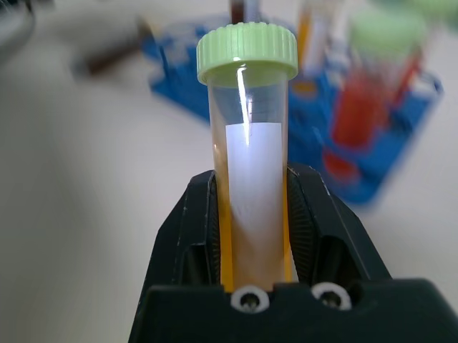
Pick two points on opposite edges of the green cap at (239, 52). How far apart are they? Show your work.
Actual span ≈ 3.1 cm
Endpoints: (197, 55), (296, 49)
Span in the image = √((296 − 197)² + (55 − 49)²) = 99 px
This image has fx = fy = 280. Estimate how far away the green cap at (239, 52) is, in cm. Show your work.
Distance = focal length × actual span / span in the image = 280 × 3.1 / 99 = 8.8 cm
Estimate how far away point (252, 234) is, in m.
0.088
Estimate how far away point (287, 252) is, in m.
0.092
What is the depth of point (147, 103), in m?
0.285
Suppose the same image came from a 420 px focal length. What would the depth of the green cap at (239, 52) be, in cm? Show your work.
Distance = focal length × actual span / span in the image = 420 × 3.1 / 99 = 13.2 cm
